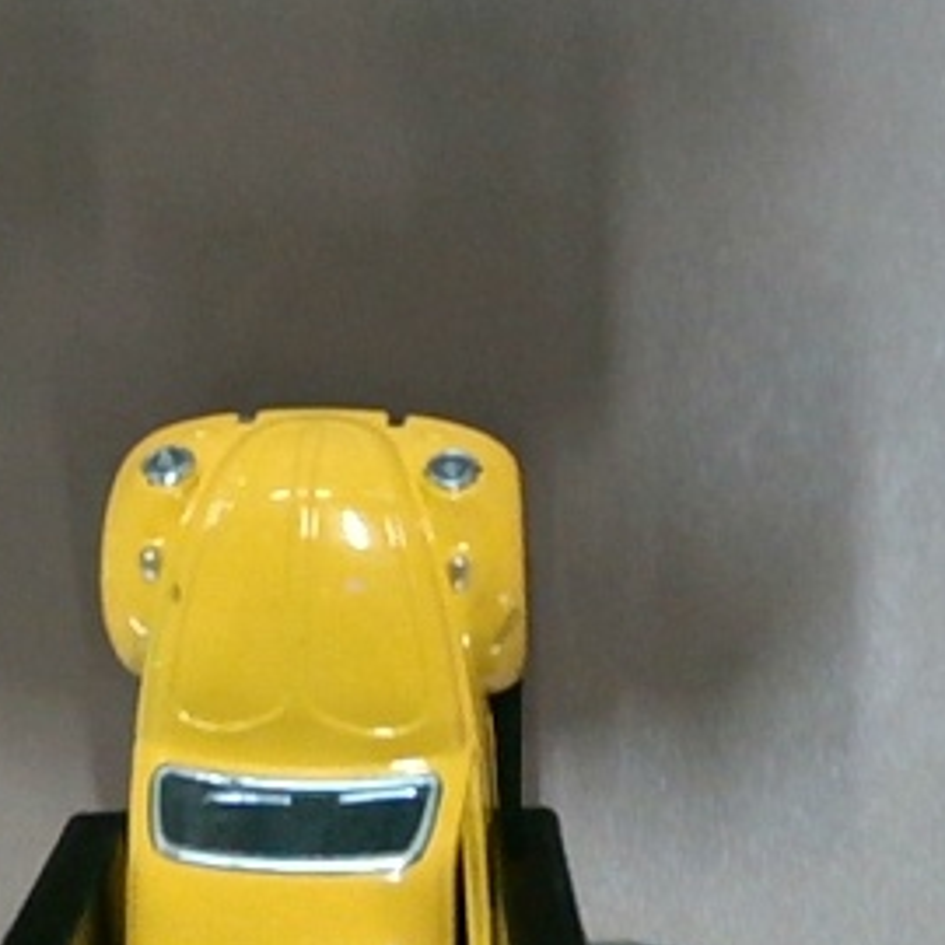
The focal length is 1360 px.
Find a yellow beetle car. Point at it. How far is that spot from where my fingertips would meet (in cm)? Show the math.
Where the fingertips would meet: pixel (315, 873), depth: about 16.4 cm
Yellow beetle car: pixel (313, 568), depth: about 13.1 cm
Forward = object depth - fingertip depth = 13.1 - 16.4 = -3.3 cm
Right of the fingertips: about 0.2 cm
Down from the fingertips: about -4.2 cm
Straight-line distance = sqrt(forward^2 + right^2 + down^2) = sqrt((-3.3)^2 + 0.2^2 + (-4.2)^2) = 5.3 cm
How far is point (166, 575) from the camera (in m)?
0.135
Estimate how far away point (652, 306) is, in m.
0.152
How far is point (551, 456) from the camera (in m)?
0.156
